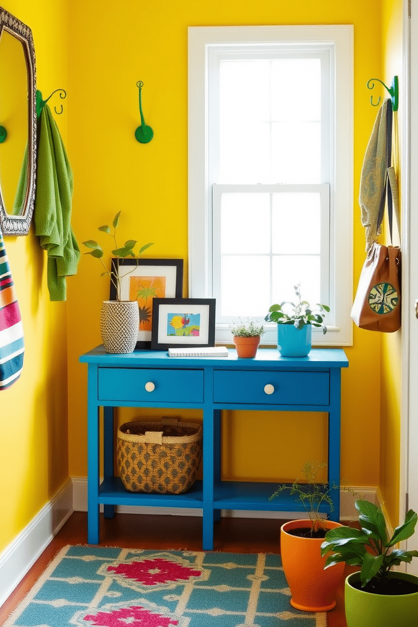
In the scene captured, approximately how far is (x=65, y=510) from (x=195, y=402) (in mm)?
849

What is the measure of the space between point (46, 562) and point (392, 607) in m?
1.44

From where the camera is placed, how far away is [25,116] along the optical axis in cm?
273

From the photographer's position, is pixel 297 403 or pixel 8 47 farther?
pixel 297 403

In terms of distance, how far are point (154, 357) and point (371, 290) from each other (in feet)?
3.00

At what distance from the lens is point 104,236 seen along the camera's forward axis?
11.5ft

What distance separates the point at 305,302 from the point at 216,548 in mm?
1043

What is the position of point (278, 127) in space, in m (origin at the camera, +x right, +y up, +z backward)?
(0.31, 0.83, -3.50)

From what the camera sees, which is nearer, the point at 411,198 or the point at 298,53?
the point at 411,198

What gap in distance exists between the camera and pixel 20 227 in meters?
2.67

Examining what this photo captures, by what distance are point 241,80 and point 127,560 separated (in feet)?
6.86

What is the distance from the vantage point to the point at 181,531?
333 cm

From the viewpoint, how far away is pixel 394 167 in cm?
291

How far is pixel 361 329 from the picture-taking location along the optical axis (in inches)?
135

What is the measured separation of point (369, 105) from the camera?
11.0ft

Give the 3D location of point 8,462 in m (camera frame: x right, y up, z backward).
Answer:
(-0.69, -0.51, -2.70)

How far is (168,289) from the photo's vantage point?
11.4 ft

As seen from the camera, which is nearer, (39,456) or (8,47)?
(8,47)

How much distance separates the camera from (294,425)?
3499 millimetres

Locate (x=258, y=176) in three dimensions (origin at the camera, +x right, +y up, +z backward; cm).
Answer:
(22, 62, -352)

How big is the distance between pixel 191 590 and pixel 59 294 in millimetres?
1221
